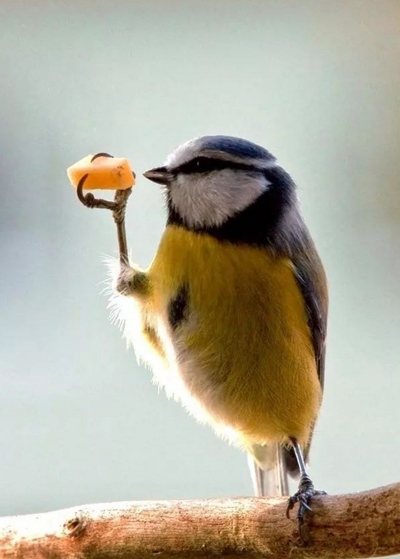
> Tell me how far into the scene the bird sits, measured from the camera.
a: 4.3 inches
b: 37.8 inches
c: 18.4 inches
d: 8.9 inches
d
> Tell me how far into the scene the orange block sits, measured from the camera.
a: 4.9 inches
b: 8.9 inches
b
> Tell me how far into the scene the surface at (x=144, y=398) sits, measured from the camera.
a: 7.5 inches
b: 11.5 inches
b
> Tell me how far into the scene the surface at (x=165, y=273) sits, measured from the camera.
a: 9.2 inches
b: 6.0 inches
a
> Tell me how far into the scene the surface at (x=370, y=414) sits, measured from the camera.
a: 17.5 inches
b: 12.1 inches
b
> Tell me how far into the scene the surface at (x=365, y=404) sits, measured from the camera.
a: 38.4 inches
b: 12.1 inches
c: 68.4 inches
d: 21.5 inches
b
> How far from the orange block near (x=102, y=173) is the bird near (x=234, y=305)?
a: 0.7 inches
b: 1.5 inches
b
